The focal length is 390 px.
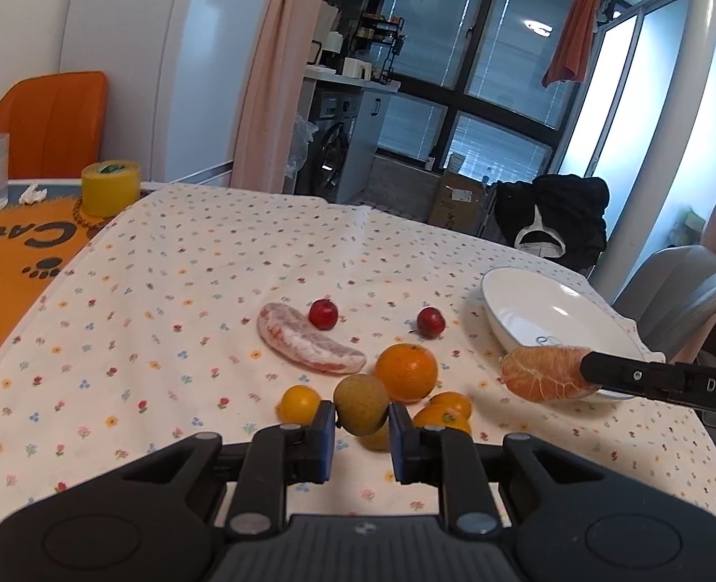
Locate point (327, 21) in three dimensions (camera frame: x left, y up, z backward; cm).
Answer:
(14.3, 122.6, -143.4)

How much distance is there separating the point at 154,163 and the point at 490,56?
2496 millimetres

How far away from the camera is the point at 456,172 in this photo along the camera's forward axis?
2.66m

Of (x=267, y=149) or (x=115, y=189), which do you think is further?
(x=267, y=149)

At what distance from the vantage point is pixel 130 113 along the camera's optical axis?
0.80 meters

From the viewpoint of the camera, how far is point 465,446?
0.09 metres

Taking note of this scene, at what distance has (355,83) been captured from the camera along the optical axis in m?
1.74

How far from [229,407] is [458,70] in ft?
9.60

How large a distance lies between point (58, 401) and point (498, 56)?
301.7 centimetres

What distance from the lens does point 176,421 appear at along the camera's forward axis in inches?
7.65

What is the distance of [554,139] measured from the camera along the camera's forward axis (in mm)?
2402

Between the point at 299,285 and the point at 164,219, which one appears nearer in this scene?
the point at 299,285

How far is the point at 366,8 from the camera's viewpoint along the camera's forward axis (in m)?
2.35

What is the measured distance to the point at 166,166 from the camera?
0.86 meters

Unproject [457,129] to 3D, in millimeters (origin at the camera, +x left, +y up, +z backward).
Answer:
(-739, 1226, -2660)

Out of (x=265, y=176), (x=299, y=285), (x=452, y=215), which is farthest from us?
(x=452, y=215)

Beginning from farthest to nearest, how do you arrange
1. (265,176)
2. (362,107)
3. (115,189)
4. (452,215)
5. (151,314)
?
(452,215)
(362,107)
(265,176)
(115,189)
(151,314)

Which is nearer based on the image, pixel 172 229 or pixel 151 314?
pixel 151 314

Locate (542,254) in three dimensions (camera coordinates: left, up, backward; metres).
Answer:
(-0.634, 0.135, -1.221)

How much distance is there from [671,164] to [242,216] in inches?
54.55

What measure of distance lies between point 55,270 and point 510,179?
9.668ft

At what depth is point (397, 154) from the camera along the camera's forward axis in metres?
2.85

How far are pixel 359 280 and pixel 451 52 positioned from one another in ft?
9.10
